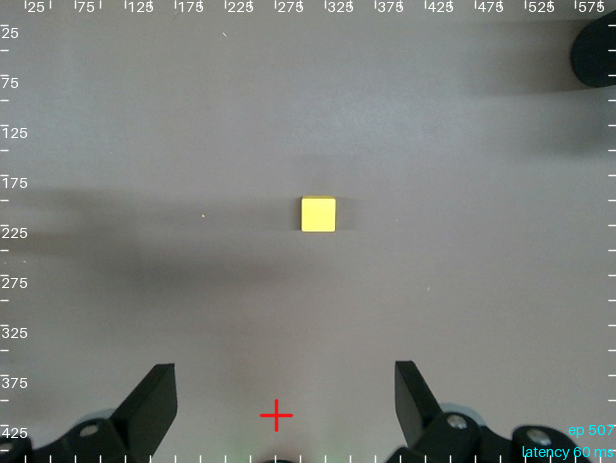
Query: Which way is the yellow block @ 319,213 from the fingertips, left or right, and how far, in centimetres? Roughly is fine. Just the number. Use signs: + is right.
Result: 3
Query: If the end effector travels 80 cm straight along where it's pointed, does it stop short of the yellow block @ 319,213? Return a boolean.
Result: false
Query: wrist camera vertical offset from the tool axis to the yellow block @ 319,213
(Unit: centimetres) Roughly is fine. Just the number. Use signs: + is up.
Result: 4
